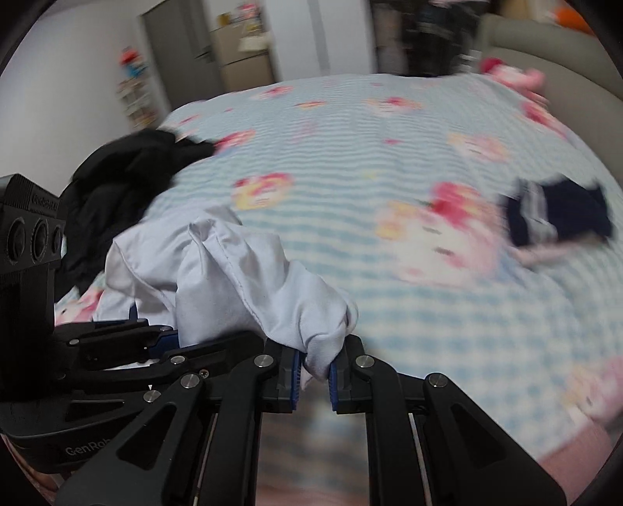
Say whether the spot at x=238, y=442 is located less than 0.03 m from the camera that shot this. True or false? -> false
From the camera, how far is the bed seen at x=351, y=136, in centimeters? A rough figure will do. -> It's roughly 49 cm from the lens.
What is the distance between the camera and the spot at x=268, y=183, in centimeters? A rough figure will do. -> The spot at x=268, y=183 sits about 40 cm away.
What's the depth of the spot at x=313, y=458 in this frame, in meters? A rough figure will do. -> Depth: 0.14 m.
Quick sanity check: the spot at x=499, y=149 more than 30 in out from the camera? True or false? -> false
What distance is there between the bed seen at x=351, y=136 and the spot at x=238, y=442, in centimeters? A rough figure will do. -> Straight line: 56 cm.
